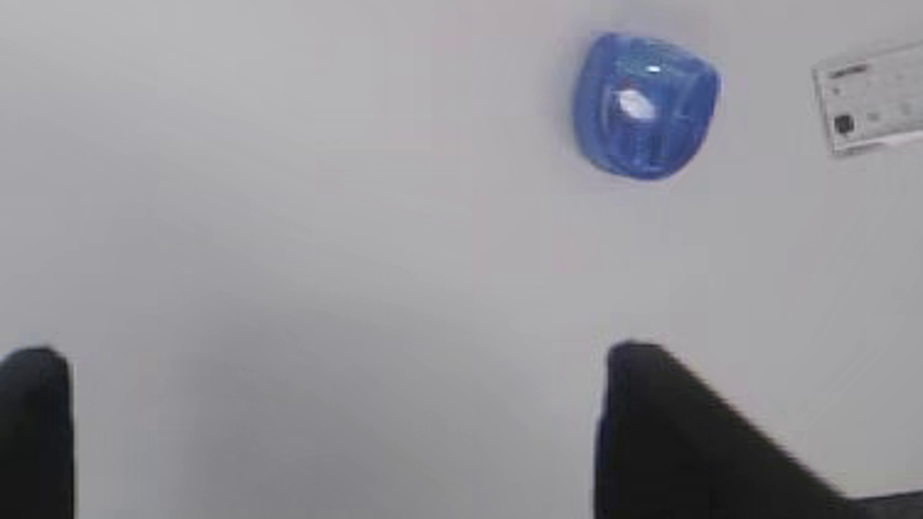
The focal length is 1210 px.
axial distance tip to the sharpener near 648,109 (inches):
8.7
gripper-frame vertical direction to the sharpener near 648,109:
down
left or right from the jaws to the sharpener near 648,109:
right
